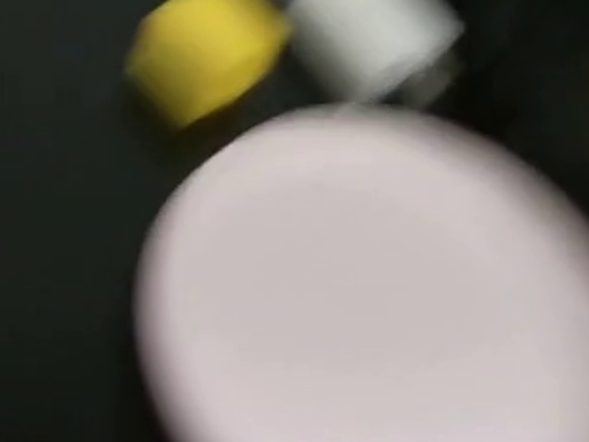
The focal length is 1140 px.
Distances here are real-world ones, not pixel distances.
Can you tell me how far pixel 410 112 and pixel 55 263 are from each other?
18.7cm

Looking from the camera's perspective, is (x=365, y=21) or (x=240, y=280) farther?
(x=365, y=21)

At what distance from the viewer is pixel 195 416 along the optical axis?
392mm

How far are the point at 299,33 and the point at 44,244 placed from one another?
0.169m

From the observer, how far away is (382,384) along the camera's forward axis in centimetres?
42.7

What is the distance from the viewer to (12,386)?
379mm

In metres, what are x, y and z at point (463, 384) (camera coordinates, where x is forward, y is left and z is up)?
(0.440, -0.065, -0.063)

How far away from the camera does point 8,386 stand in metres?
0.378

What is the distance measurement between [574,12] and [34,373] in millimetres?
351

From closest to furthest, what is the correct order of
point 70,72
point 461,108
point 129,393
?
point 129,393 → point 70,72 → point 461,108

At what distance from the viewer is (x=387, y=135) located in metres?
0.488

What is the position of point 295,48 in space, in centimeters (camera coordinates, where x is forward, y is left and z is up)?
(51.2, 0.0, 7.8)

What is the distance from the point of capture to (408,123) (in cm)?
51.0

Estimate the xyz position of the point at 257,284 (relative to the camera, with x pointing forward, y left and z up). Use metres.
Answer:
(0.428, 0.014, -0.024)

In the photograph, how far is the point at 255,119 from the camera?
0.480 meters

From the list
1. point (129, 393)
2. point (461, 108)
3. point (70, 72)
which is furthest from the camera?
point (461, 108)

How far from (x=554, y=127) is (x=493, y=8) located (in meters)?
0.066

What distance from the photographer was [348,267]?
0.450 m

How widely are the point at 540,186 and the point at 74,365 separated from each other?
0.236m

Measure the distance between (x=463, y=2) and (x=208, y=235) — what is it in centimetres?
20.8

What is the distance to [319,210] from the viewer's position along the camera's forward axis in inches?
18.04

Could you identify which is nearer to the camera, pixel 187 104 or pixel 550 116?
pixel 187 104
